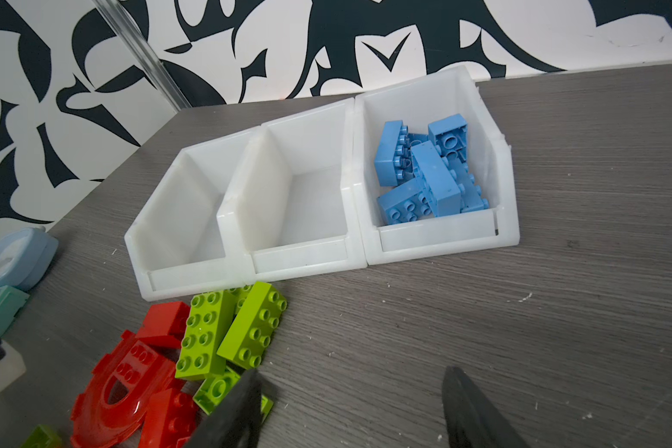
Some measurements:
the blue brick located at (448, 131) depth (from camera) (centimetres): 26.6
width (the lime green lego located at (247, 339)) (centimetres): 3.4
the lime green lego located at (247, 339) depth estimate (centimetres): 23.8
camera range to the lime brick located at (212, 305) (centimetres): 25.3
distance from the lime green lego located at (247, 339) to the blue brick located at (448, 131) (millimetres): 243
